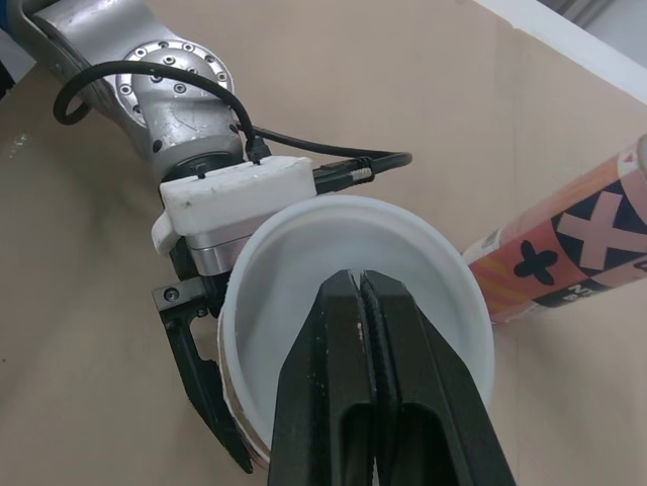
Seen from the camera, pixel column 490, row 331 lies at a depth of 10.0 cm.
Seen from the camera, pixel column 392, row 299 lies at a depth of 8.3 cm.
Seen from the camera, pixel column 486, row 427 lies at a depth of 5.9 cm.
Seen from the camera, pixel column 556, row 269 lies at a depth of 22.8 cm.
